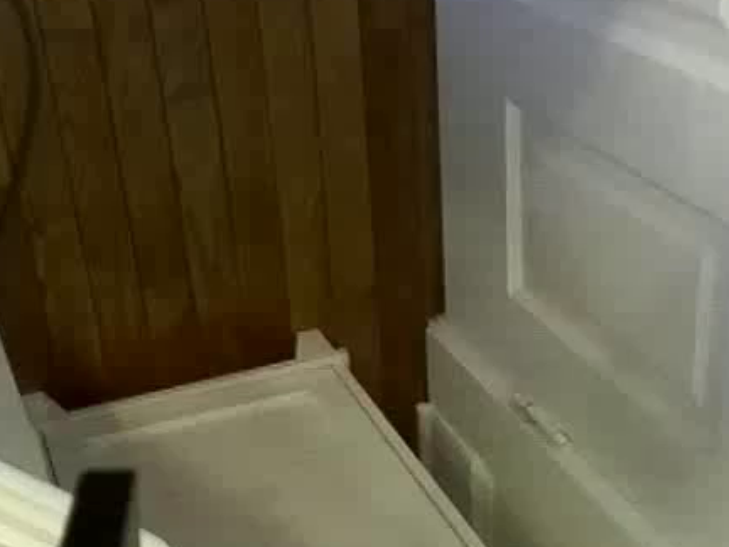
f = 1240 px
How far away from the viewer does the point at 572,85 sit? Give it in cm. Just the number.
109.3
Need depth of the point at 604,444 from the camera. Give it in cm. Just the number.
118.8
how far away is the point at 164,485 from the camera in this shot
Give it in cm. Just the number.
123.4
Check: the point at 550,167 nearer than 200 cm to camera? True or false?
True.
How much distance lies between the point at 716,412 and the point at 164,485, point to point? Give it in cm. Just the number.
54.3
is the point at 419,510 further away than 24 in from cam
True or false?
True.
